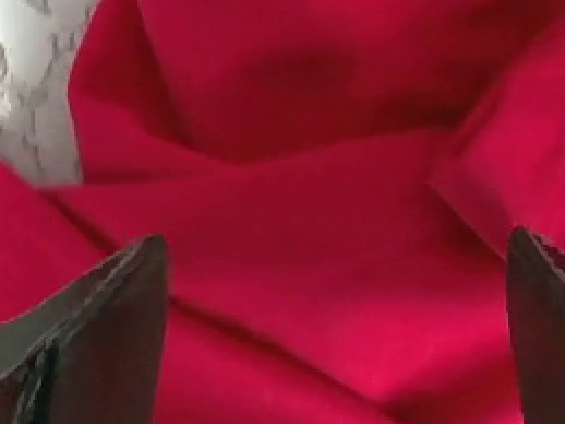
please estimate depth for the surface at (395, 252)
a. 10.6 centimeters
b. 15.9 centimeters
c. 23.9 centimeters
b
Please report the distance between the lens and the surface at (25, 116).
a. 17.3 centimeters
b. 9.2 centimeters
a
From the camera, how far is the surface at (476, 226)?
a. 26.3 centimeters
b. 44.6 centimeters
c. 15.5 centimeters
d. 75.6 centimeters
c
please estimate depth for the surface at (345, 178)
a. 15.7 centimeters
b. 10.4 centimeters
a
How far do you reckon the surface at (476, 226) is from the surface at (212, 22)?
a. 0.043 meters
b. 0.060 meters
b
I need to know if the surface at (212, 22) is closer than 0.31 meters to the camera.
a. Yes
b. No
a
